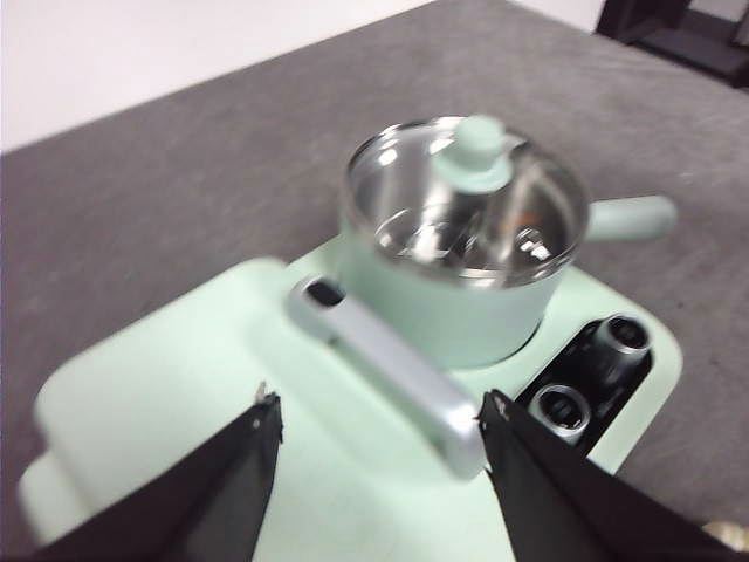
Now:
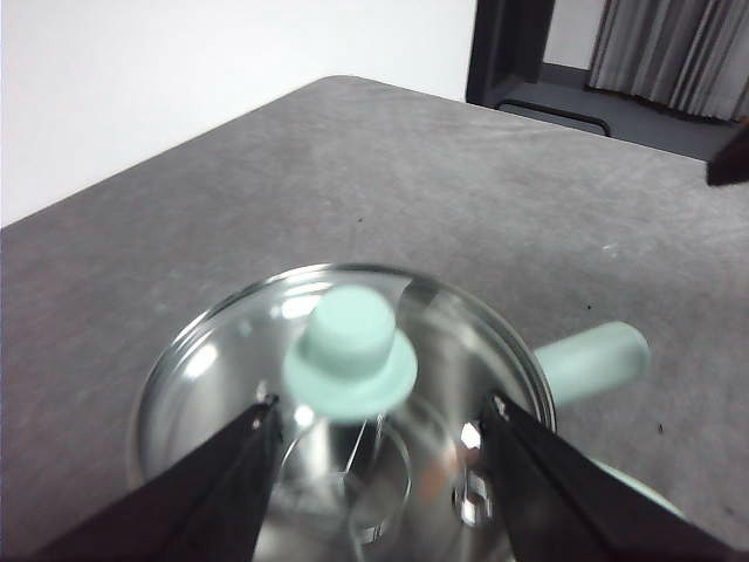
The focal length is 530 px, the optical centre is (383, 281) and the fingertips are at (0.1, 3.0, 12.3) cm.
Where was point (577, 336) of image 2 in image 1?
[625, 200]
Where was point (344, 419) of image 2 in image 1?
[464, 191]
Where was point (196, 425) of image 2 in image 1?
[378, 194]
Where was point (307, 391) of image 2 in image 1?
[448, 174]
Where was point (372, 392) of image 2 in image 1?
[482, 180]
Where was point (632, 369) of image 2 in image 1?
[658, 231]
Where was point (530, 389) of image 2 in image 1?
[578, 213]
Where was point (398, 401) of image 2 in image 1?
[494, 190]
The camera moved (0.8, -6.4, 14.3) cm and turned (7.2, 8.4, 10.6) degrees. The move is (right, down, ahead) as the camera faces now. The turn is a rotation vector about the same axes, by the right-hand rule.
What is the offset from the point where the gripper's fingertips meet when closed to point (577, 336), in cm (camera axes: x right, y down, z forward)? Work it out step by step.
In image 1: (625, 200)
Lens distortion: small
Corrected for the turn = (625, 200) rotated by (-7.2, -8.4, -10.6) degrees = (522, 236)
Parallax in y = 236 - 336 = -100 px
Pixels from centre = 236 - 281 = -45 px
Depth = (focal length × move down - pixels from centre × move ahead) / parallax = (530 × (-6.4) - (-45) × 14.3) / (-100) = (-3392 - (-643.5)) / (-100) = -2748.5 / (-100) = 27.5 cm
Right of the camera = (x - centre x) × depth / focal length = (577 - 383) × 27.5 / 530 = 10.1 cm
Down from the camera = (y - centre y) × depth / focal length = (336 - 281) × 27.5 / 530 = 2.9 cm
From the fingertips = (right, down, depth) - fingertips = (10.1, 2.9, 27.5) - (0.1, 3.0, 12.3) = (10.0, -0.1, 15.2) cm
If I closed now, would that point be between the fingertips? no
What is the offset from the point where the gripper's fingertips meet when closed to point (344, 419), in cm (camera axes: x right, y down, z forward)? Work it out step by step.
In image 1: (464, 191)
Lens distortion: small
Corrected for the turn = (464, 191) rotated by (-7.2, -8.4, -10.6) degrees = (374, 253)
Parallax in y = 253 - 419 = -166 px
Pixels from centre = 253 - 281 = -28 px
Depth = (focal length × move down - pixels from centre × move ahead) / parallax = (530 × (-6.4) - (-28) × 14.3) / (-166) = (-3392 - (-400.4)) / (-166) = -2991.6 / (-166) = 18.0 cm
Right of the camera = (x - centre x) × depth / focal length = (344 - 383) × 18.0 / 530 = -1.3 cm
Down from the camera = (y - centre y) × depth / focal length = (419 - 281) × 18.0 / 530 = 4.7 cm
From the fingertips = (right, down, depth) - fingertips = (-1.3, 4.7, 18.0) - (0.1, 3.0, 12.3) = (-1.4, 1.7, 5.7) cm
If I closed now, would that point be between the fingertips? no
